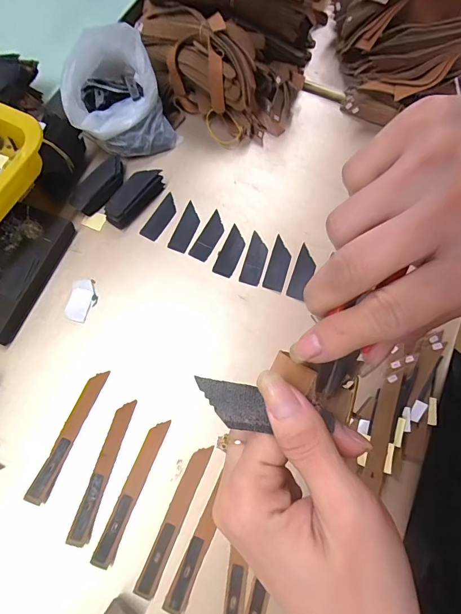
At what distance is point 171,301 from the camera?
40.7cm

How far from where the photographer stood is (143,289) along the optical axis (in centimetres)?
41.6

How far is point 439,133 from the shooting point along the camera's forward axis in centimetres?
12.4

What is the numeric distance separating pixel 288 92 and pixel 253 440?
484mm

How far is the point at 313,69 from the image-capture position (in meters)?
0.525

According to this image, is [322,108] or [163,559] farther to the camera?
[322,108]

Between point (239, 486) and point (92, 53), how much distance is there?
1.598ft

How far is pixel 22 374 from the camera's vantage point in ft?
1.249

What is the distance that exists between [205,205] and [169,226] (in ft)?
0.168

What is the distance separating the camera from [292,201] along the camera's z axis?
0.455 m

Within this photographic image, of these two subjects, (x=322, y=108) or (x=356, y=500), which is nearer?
(x=356, y=500)

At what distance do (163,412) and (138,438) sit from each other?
3.3cm

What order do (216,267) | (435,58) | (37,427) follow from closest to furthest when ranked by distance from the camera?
(37,427) → (216,267) → (435,58)

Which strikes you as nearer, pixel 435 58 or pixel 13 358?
pixel 13 358

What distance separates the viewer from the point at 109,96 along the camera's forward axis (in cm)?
45.1

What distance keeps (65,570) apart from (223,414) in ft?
0.899

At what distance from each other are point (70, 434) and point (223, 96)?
0.422 metres

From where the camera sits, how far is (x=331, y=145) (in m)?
0.479

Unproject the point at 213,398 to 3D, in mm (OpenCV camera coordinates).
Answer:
(-8, 41, 166)

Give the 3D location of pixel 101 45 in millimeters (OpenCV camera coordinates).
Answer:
(-149, -300, 426)

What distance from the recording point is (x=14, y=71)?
0.418m

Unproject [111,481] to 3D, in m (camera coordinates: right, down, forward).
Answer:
(-0.110, 0.161, 0.342)

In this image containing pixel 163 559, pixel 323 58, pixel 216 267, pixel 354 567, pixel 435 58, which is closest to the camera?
pixel 354 567
